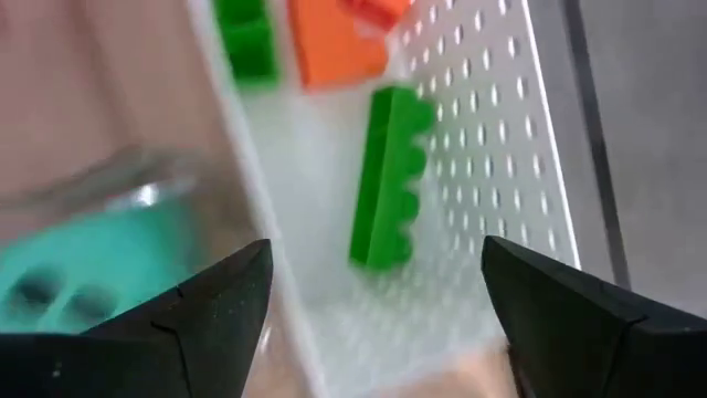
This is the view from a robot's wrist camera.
How far is the long green studded block located at (401, 121) beyond where the jaws currently end, along the gripper axis in mm? Leave out the unit.
149
how much to move the arm left or right and up or down so it lines up with the long green studded block located at (401, 121)
Answer in mm.
right by 22, up by 19
